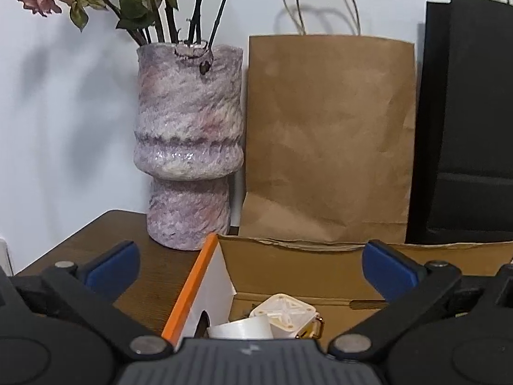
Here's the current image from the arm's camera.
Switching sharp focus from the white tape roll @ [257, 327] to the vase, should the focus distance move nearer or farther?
farther
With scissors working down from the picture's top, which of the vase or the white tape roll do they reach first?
the vase
